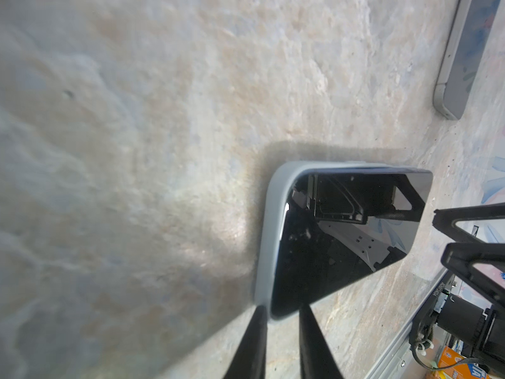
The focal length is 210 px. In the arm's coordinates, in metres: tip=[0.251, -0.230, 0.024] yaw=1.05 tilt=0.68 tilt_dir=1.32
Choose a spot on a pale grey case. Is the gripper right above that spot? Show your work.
Pale grey case: pixel (264, 245)
Spot straight below the gripper: (275, 311)
Gap right in the picture ≈ -0.001 m
Gap up in the picture ≈ 0.028 m
Picture right, in the arm's axes = (cos(yaw), sin(yaw)) = (cos(1.05), sin(1.05)) = (0.498, 0.867)
Picture up, in the arm's axes = (-sin(yaw), cos(yaw)) = (-0.867, 0.498)
Move = gap right × picture right + gap up × picture up = -0.001 × (0.498, 0.867) + 0.028 × (-0.867, 0.498) = (-0.025, 0.013) m
Target = tip + move = (0.251, -0.230) + (-0.025, 0.013) = (0.226, -0.217) m
Distance to move = √((-0.025)² + 0.013²) = 0.028 m
Lined up (within 0.02 m)? 0.028 ≥ 0.02, so no
